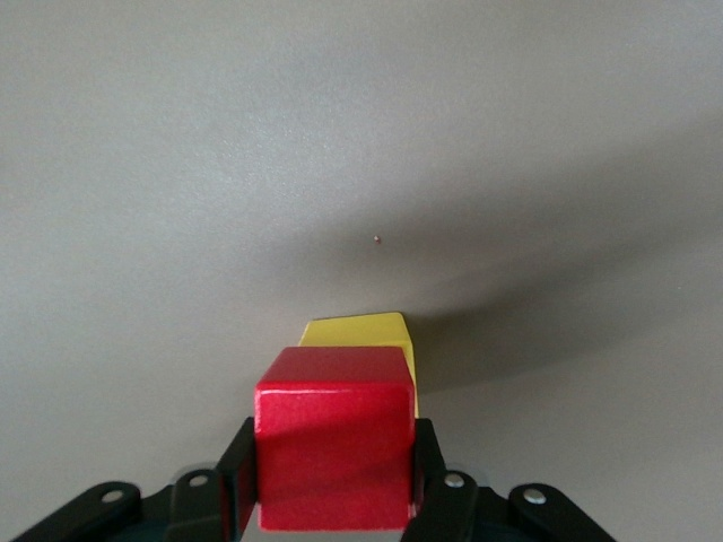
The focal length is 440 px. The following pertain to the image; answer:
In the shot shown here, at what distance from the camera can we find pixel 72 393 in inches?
9.38

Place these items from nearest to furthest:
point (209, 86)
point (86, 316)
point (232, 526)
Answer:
point (232, 526) → point (209, 86) → point (86, 316)

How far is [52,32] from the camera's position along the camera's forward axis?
202 mm

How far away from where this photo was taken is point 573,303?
22.9 centimetres

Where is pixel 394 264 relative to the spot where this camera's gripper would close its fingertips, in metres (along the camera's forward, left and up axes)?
(0.060, -0.026, 0.068)

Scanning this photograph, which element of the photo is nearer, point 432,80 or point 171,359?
point 432,80

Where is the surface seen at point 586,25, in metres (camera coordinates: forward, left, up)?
(0.203, -0.104, 0.117)

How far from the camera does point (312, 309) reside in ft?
0.75

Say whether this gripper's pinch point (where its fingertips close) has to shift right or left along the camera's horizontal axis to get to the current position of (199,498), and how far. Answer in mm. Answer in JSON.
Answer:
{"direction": "left", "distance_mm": 30}

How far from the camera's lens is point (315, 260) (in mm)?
224

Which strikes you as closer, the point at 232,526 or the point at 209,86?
the point at 232,526

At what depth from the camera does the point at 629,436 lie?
0.804 ft

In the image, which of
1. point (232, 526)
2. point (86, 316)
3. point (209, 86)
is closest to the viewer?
point (232, 526)

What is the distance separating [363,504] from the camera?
0.14 metres

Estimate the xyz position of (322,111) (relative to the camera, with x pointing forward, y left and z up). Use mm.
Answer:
(210, 20, 79)

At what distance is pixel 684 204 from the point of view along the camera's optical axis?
0.22 meters

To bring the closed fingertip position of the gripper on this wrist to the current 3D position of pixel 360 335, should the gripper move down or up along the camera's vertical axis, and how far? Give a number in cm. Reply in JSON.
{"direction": "up", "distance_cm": 3.5}

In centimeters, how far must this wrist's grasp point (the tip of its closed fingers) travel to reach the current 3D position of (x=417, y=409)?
7.9

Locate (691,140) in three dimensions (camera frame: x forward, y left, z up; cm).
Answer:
(21.4, -16.1, 6.7)

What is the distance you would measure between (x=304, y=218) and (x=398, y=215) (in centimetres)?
4.7

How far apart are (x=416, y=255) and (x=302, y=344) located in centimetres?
7.3

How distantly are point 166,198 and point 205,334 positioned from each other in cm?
7.3

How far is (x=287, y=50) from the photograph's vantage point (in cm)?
20.4

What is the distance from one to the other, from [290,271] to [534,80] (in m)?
0.15

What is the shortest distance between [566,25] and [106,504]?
25.2 cm

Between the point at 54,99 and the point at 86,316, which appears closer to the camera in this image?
the point at 54,99

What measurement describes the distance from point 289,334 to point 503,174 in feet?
0.45
